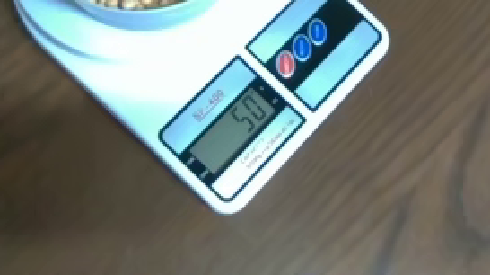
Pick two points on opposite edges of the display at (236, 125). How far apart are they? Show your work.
Real span: about 5.1 cm
Edges: (201, 161), (263, 99)
Span in pixels = sqrt((263 - 201)^2 + (161 - 99)^2) = 88 px
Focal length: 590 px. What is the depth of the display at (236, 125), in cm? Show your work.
Depth = focal length * real span / span in pixels = 590 * 5.1 / 88 = 34.2 cm
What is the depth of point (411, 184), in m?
0.349
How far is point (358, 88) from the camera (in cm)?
36.4
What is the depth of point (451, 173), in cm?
35.3
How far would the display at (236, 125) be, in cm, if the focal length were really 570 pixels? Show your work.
Depth = focal length * real span / span in pixels = 570 * 5.1 / 88 = 33.0 cm
